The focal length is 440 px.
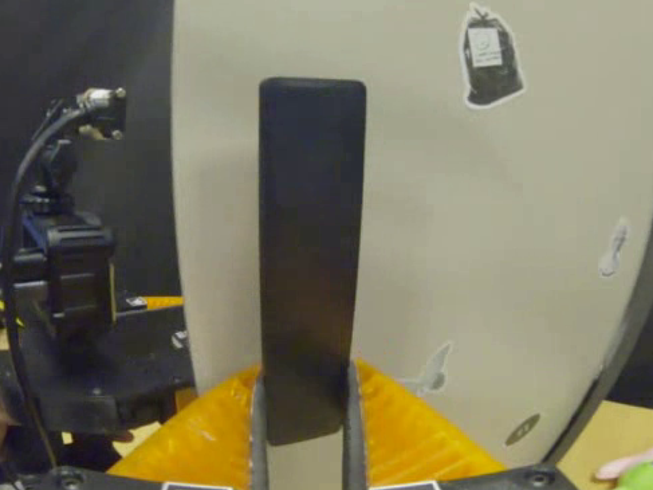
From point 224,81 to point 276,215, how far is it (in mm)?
47

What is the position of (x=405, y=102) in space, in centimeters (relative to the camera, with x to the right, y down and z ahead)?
(2.8, -5.5, 13.9)

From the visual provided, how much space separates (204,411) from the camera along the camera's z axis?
110mm

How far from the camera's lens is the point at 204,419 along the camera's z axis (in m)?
0.106

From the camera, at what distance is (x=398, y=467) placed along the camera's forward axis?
82 mm

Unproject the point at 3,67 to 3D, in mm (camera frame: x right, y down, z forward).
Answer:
(-850, -505, 801)

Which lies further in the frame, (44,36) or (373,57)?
(44,36)

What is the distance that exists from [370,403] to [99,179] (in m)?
0.920

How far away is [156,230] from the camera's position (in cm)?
86.9

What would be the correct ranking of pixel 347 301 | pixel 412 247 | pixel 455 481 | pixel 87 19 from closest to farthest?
pixel 455 481
pixel 347 301
pixel 412 247
pixel 87 19

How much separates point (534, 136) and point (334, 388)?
140 mm

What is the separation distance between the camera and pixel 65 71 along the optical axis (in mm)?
787

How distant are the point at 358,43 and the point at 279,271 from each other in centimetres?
8.7

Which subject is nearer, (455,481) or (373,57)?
(455,481)

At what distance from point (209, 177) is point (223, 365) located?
0.072 meters

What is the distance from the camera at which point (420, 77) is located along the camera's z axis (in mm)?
137

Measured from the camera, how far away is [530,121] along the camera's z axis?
0.532 ft

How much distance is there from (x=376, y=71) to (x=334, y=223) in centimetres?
6.2

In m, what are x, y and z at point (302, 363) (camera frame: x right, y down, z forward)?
(-0.007, 0.042, 0.130)

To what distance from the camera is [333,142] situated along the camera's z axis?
11.0 cm

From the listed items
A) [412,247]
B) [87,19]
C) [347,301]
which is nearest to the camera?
[347,301]

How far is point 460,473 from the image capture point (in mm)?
77

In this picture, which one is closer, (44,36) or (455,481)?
(455,481)
